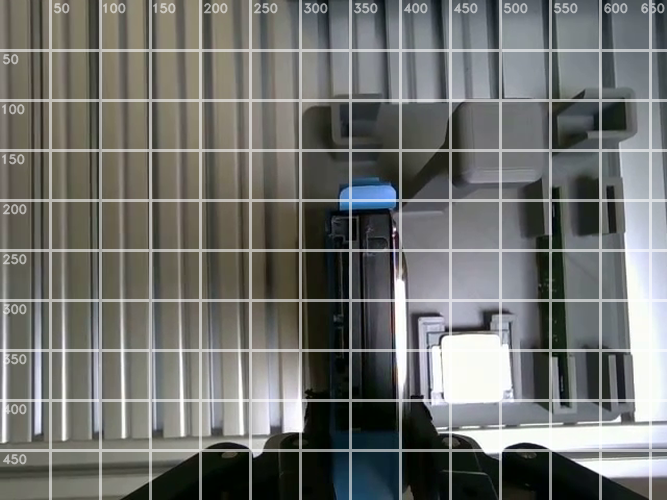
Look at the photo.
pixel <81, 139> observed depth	278 millimeters
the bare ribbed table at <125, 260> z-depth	275 millimeters
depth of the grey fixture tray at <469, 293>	269 millimeters
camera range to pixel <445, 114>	274 millimeters
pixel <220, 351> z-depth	274 millimeters
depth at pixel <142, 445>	272 millimeters
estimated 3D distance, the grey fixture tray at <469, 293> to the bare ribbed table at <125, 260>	231 millimeters
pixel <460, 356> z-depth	253 millimeters
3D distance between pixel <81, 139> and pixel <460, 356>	289 millimeters
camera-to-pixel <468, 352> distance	253 millimeters
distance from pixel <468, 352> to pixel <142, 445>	223 millimeters
